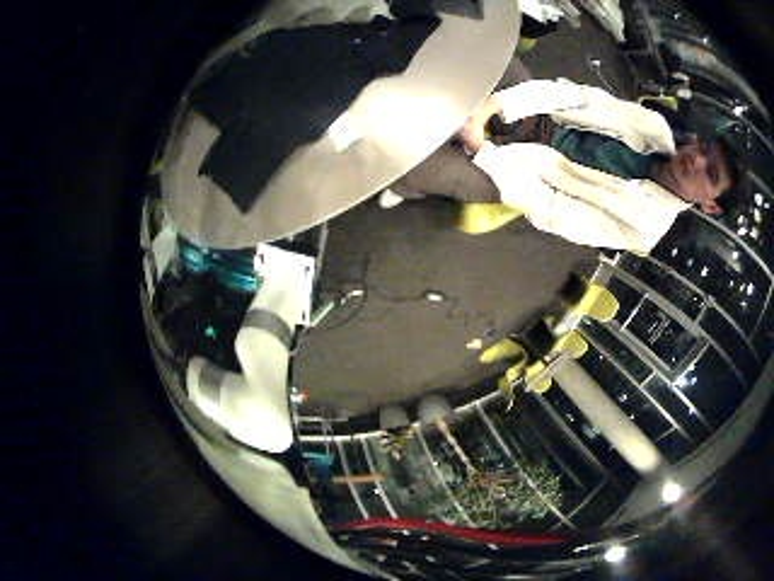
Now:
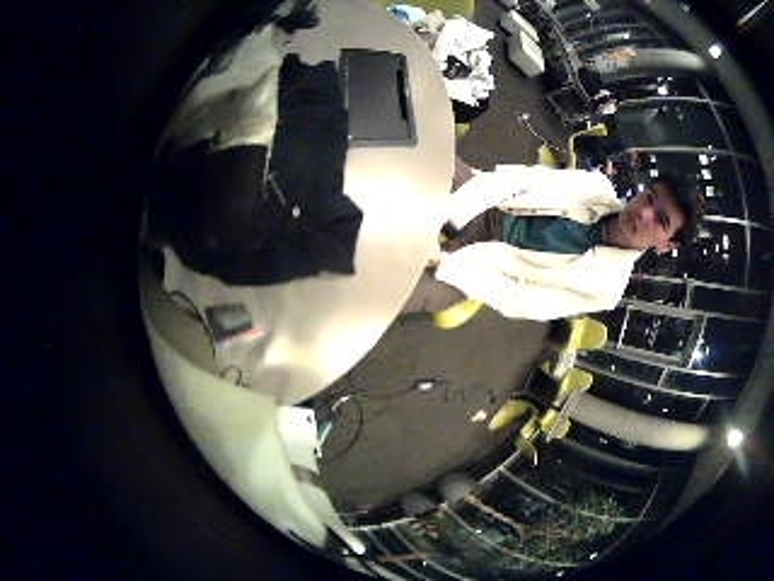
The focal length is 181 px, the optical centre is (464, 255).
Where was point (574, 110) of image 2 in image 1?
[649, 76]
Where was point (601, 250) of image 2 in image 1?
[649, 185]
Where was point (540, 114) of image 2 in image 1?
[613, 67]
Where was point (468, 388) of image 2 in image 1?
[472, 313]
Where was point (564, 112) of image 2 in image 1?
[639, 75]
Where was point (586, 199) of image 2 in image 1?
[644, 133]
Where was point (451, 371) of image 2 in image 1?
[462, 291]
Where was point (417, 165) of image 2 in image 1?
[480, 33]
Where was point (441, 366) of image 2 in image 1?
[455, 284]
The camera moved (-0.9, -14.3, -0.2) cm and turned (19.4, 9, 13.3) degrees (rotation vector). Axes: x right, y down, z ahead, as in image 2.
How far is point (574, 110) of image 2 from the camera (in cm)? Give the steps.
Match in image 1: (649, 76)
Lens distortion: too large to triangulate
Depth by eye: about 228.2 cm
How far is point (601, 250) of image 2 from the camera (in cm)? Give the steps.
Match in image 1: (649, 185)
Lens distortion: too large to triangulate
Depth by eye: about 44.2 cm
